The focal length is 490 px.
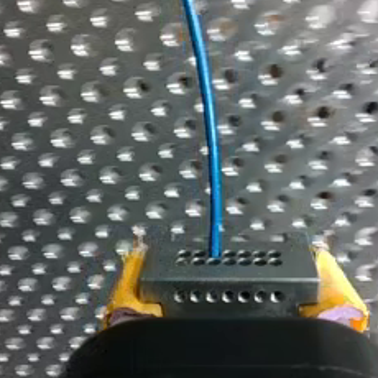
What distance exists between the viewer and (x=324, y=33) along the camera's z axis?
0.655 feet

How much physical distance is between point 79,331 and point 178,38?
17.3 cm

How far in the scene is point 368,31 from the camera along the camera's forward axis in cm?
19.6

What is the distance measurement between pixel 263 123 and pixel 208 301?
124mm

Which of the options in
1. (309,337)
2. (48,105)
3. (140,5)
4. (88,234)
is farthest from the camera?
(88,234)

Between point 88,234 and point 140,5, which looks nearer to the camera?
point 140,5

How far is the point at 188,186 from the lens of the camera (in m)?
0.238

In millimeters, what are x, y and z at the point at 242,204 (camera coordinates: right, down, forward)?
(26, 8, 236)

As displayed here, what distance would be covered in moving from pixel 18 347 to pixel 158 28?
0.204 meters

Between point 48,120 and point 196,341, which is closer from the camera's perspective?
point 196,341

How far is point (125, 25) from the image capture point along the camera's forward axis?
0.214m

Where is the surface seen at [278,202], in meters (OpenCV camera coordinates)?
(0.043, 0.007, 0.233)

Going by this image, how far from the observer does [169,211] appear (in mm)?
245

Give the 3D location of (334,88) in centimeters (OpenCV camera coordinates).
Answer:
(6.1, -4.3, 20.7)

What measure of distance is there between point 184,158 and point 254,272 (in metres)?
0.127

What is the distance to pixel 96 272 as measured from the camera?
10.53 inches

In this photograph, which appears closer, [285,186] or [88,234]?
[285,186]

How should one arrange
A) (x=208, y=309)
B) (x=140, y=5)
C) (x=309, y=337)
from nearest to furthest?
1. (x=309, y=337)
2. (x=208, y=309)
3. (x=140, y=5)

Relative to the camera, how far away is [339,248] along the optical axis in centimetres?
23.6

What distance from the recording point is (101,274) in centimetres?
26.8

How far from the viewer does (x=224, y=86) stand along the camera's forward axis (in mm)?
216

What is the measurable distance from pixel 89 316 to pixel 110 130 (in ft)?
0.363

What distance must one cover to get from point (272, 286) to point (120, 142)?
5.62 inches
